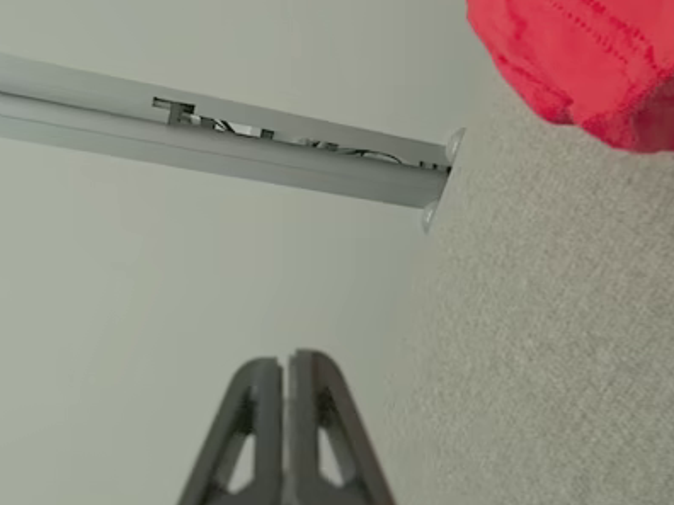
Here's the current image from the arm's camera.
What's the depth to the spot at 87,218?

731 millimeters

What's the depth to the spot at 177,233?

748 millimeters

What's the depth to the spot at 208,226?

751 millimeters

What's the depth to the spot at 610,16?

183 millimeters

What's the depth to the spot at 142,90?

697 millimeters

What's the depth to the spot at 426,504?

356 millimeters

